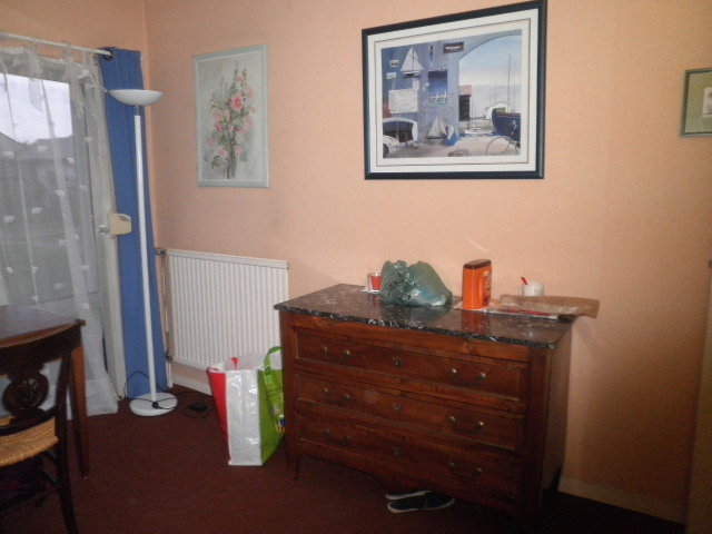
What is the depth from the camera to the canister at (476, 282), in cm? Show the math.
Opposite edges: (477, 259), (475, 310)
True size parallel to the image plane ≈ 22.4 cm
Apparent size = √((477 − 475)² + (310 − 259)²) = 51 px
Focal length ≈ 530 px
Distance = focal length × true size / apparent size = 530 × 22.4 / 51 = 232.8 cm
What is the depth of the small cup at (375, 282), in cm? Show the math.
Opposite edges: (374, 272), (374, 293)
True size parallel to the image plane ≈ 10.2 cm
Apparent size = 293 − 272 = 21 px
Distance = focal length × true size / apparent size = 530 × 10.2 / 21 = 257.4 cm
